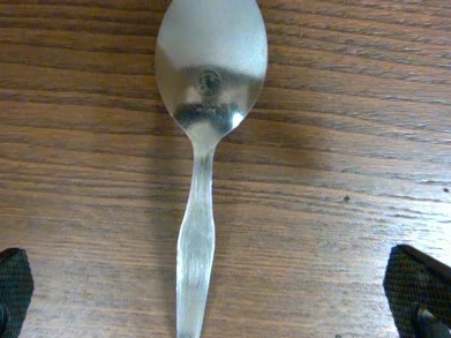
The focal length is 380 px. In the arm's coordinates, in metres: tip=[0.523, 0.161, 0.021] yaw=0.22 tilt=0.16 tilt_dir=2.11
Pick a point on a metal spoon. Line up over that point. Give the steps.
Metal spoon: pixel (211, 43)
Where the gripper would land: (211, 226)
Gap right in the image ~ 0.000 m
Gap up in the image ~ 0.054 m
Image right, in the arm's axes = (cos(yaw), sin(yaw)) = (cos(0.22), sin(0.22)) = (0.976, 0.218)
Image up, in the arm's axes = (-sin(yaw), cos(yaw)) = (-0.218, 0.976)
Move = gap right * image right + gap up * image up = 0.000 * (0.976, 0.218) + 0.054 * (-0.218, 0.976) = (-0.012, 0.053) m
New position = tip + move = (0.523, 0.161) + (-0.012, 0.053) = (0.511, 0.214) m
Length of the move = sqrt((-0.012)**2 + 0.053**2) = 0.054 m
Lined up to begin with (within 0.02 m)? 0.054 >= 0.02, so no
